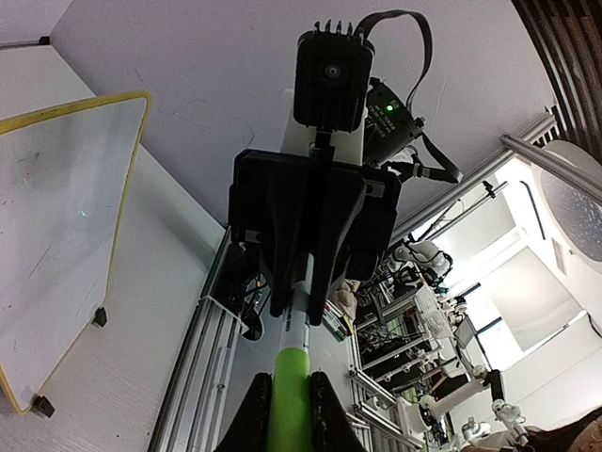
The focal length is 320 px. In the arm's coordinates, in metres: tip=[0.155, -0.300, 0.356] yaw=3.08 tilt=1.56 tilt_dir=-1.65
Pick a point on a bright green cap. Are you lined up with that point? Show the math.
Bright green cap: at (290, 395)
Going straight down, the gripper lands: below the image
Gap right in the image ≈ -0.010 m
Gap up in the image ≈ -0.013 m (measured in the arm's xy plane; from this camera angle, the point appears above the landing spot)
Image right, in the arm's axes = (cos(yaw), sin(yaw)) = (cos(3.08), sin(3.08)) = (-0.998, 0.062)
Image up, in the arm's axes = (-sin(yaw), cos(yaw)) = (-0.062, -0.998)
Move = gap right × image right + gap up × image up = -0.010 × (-0.998, 0.062) + (-0.013) × (-0.062, -0.998) = (0.011, 0.012) m
Goal = tip + move = (0.155, -0.300) + (0.011, 0.012) = (0.166, -0.288) m
Length of the move = √(0.011² + 0.012²) = 0.016 m
Lined up (within 0.02 m)? 0.016 < 0.02, so yes
